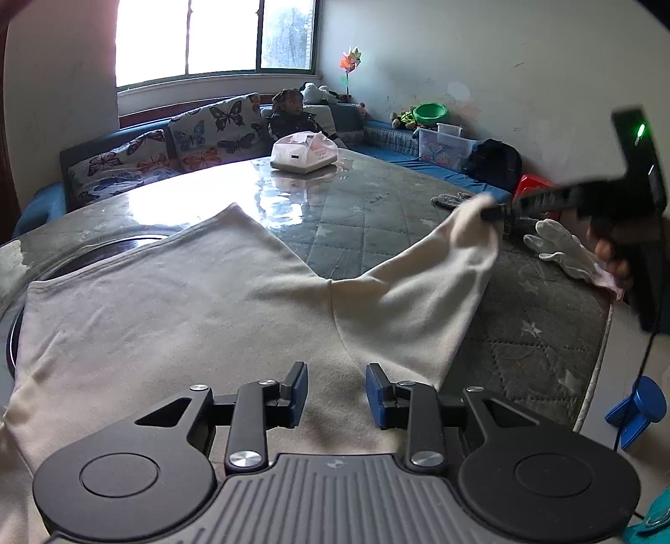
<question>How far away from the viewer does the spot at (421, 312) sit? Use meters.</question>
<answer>Depth: 0.236 meters.</answer>
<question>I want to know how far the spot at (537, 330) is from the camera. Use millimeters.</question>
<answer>The camera is 234 millimeters from the spot at (537, 330).</answer>
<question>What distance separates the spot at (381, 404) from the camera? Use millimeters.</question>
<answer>Maybe 106 millimeters.</answer>
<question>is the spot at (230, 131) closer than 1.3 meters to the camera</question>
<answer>no</answer>
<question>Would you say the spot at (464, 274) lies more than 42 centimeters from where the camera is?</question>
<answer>no</answer>
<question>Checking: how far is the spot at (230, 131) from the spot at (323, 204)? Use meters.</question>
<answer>Roughly 1.665 meters in a straight line.</answer>
